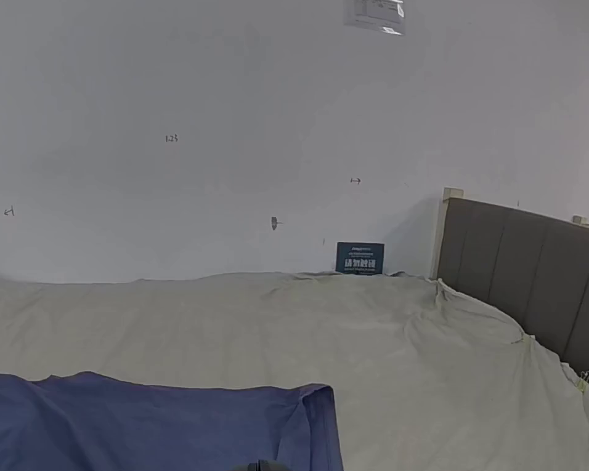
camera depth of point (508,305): 78.4 centimetres
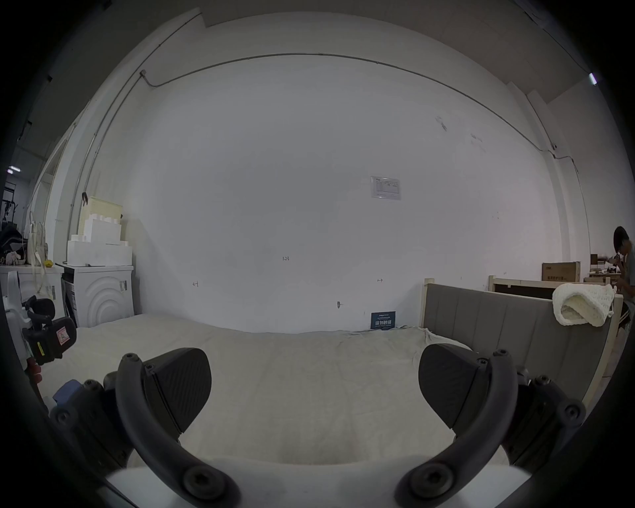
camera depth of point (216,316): 111.6 centimetres
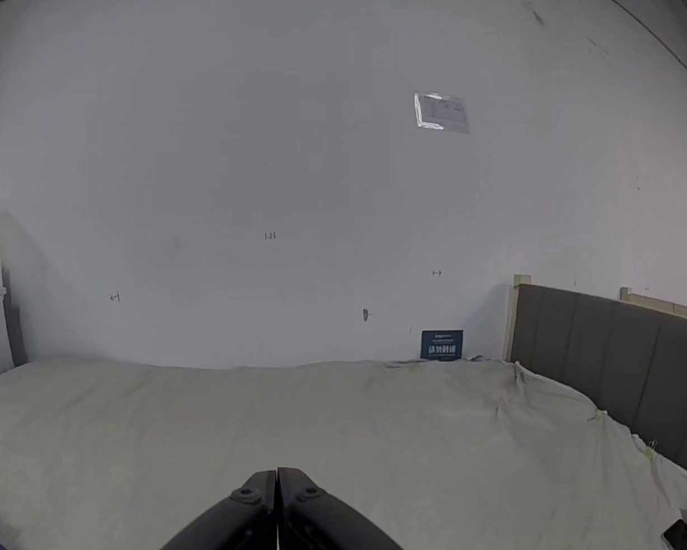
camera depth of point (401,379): 94.4 centimetres
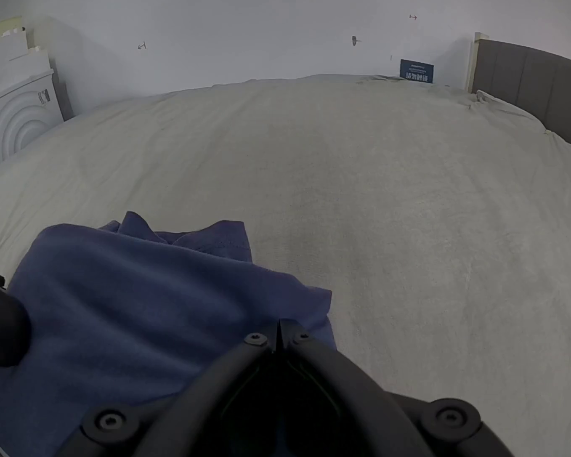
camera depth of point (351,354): 12.0 centimetres
